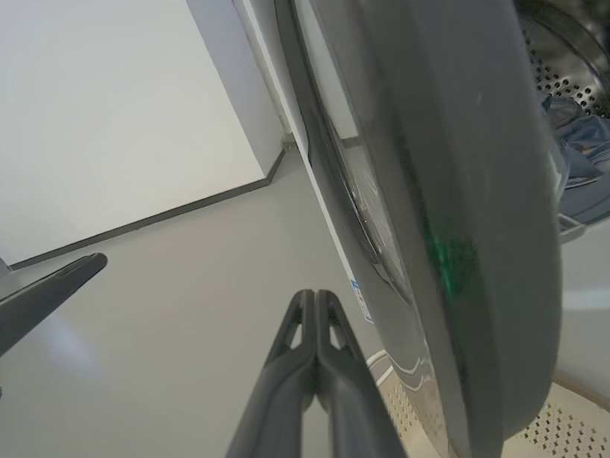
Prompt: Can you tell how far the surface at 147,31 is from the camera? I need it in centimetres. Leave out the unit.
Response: 141.5

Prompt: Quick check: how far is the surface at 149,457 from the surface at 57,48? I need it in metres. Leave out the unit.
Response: 1.615

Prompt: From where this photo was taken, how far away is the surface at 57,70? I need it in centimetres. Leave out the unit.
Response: 153.5

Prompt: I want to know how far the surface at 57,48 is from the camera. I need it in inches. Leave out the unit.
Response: 58.6

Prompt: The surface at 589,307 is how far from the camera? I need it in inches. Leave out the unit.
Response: 12.7

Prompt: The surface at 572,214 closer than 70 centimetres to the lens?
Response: yes

